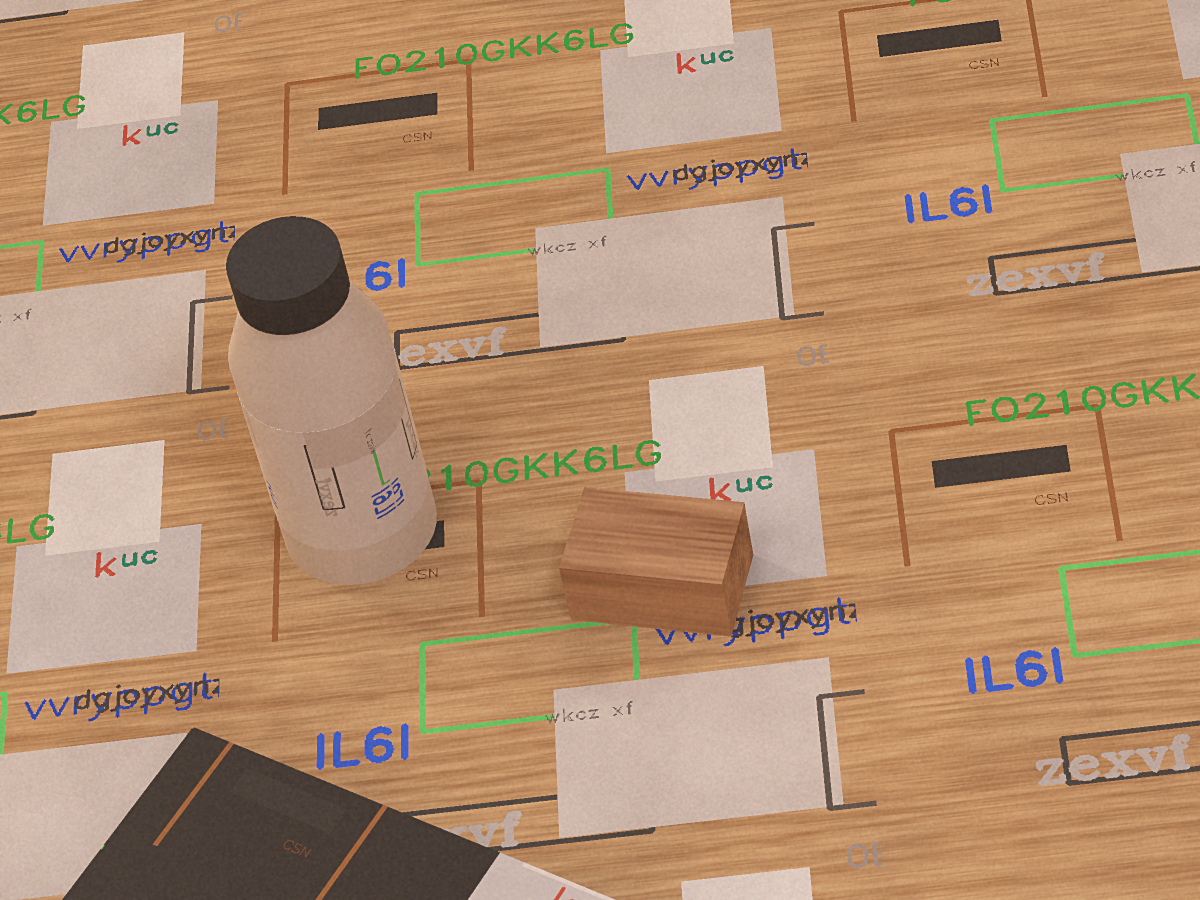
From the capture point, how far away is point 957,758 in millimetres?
983

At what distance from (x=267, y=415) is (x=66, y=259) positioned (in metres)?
0.17

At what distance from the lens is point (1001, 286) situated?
3.572 ft

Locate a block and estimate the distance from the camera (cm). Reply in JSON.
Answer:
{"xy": [657, 561], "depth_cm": 101.1}

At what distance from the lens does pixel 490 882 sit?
952 mm

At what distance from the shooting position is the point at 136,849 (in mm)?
974

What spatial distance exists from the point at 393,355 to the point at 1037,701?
19.2 centimetres

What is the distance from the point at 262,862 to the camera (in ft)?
3.17

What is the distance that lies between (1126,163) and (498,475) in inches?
8.19

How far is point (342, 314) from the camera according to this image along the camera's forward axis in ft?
3.25

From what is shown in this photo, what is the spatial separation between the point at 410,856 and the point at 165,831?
0.07m

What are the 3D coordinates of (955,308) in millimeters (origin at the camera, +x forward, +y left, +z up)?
(1086, -101, 40)

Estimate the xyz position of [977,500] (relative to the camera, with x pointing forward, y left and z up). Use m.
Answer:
(1.038, -0.102, -0.014)

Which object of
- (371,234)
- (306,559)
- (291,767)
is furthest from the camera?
(371,234)

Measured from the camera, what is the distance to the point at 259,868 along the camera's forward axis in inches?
37.97

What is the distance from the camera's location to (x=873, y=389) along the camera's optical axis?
42.13 inches

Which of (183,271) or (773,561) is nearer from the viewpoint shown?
(773,561)
